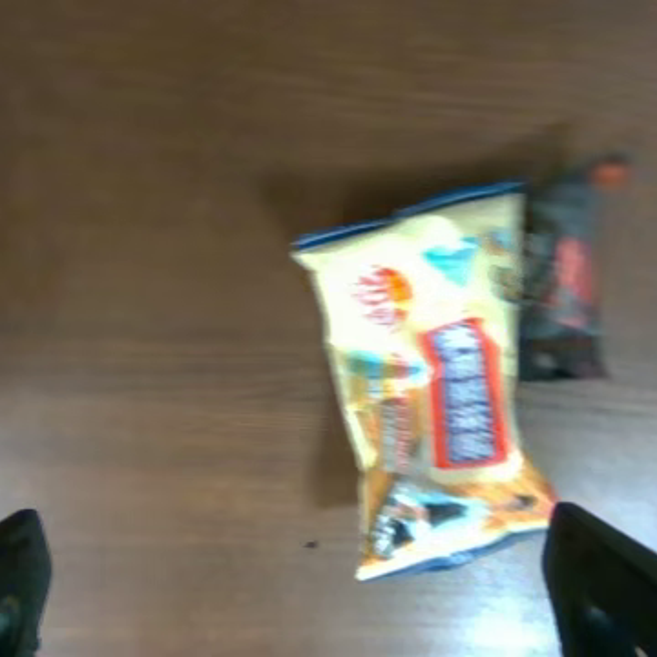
- Should an alarm that triggers when the packet at column 561, row 289 is left of the gripper in the camera view stay silent?
= yes
- Is the packet at column 561, row 289 inside a full-height crop that spans from the image's right edge to the gripper?
= yes
